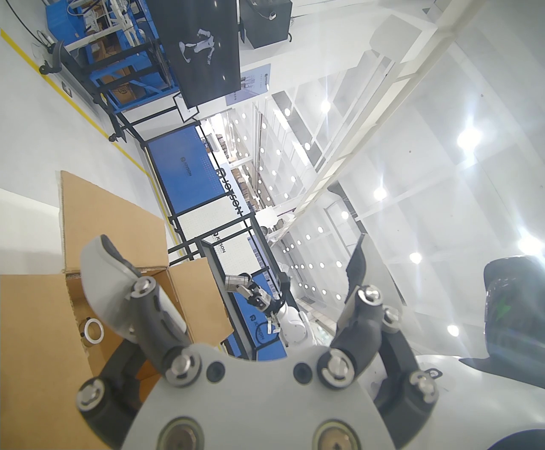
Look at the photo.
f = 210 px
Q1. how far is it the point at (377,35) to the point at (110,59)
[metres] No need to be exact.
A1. 4.27

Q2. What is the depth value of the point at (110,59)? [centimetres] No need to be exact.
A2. 196

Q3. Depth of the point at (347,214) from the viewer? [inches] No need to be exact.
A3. 237

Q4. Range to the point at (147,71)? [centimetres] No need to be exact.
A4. 213

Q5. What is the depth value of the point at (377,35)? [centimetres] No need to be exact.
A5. 336

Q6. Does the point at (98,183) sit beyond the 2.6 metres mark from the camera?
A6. Nope.

